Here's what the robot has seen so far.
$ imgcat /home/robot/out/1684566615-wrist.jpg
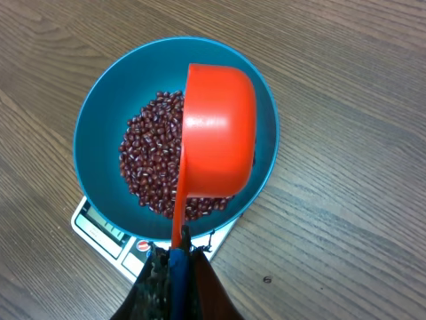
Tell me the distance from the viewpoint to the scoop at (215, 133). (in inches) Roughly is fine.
4
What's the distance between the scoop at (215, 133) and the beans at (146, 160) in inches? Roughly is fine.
8
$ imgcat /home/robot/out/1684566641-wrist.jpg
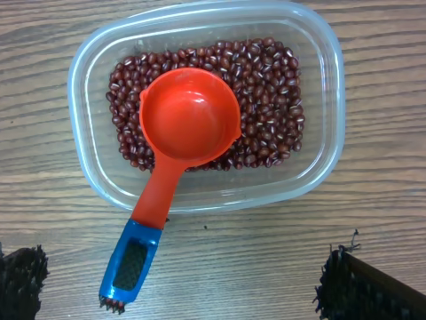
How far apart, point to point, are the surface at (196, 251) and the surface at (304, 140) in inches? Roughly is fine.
5
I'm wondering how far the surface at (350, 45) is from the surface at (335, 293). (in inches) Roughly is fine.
8
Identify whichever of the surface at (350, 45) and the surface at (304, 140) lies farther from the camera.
surface at (350, 45)
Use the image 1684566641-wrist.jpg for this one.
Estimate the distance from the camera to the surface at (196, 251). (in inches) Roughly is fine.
10
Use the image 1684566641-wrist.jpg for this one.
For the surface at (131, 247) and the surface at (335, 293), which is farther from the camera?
surface at (131, 247)
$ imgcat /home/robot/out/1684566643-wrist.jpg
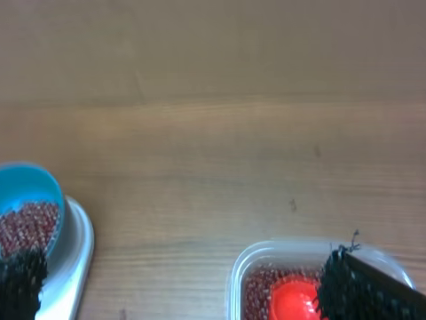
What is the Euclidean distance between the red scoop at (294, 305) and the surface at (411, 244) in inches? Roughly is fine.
7
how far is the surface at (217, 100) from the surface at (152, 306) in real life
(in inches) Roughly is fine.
13
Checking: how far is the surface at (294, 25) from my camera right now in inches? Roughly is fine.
16
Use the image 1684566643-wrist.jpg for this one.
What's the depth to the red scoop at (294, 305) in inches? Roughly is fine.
11
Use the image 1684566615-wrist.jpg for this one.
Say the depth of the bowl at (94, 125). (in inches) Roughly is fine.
10
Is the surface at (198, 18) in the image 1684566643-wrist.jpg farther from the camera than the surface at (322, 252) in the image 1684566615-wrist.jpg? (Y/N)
Y
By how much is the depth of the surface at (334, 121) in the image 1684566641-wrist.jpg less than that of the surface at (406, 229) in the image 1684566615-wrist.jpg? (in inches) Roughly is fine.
4
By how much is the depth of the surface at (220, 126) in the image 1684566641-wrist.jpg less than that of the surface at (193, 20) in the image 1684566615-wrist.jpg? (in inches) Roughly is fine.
7
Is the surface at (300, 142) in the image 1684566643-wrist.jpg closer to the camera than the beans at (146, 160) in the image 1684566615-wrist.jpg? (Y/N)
N
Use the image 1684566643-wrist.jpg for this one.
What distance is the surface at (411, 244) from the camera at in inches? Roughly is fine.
14
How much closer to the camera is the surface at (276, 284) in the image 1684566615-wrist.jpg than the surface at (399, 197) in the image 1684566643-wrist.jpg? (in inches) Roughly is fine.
4
